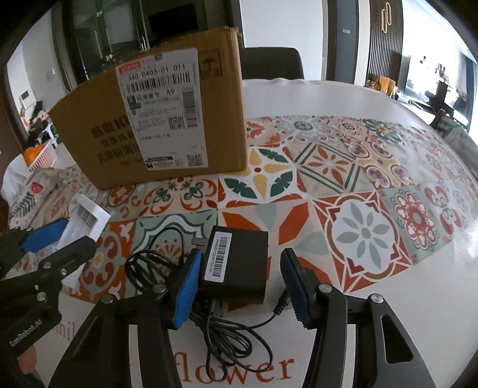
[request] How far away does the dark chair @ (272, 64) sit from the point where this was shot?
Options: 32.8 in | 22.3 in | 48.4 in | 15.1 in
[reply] 22.3 in
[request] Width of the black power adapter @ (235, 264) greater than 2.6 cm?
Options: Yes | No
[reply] Yes
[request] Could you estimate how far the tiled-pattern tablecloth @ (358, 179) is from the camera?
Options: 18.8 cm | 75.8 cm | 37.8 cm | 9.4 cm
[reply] 18.8 cm
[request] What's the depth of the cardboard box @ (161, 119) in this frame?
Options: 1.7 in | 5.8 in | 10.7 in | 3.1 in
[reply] 5.8 in
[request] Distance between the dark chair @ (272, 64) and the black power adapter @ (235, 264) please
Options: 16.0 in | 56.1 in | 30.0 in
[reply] 30.0 in
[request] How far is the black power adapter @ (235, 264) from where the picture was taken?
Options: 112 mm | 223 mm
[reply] 112 mm
